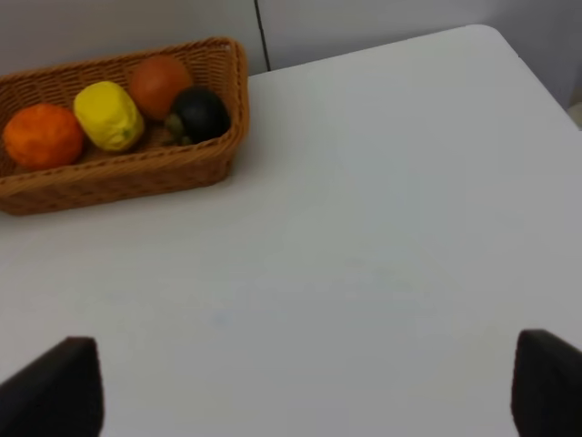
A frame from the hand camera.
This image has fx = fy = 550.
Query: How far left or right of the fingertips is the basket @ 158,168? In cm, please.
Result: Roughly 11.8 cm left.
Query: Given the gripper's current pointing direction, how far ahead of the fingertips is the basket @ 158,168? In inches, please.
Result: 14.3 in along the approach axis.
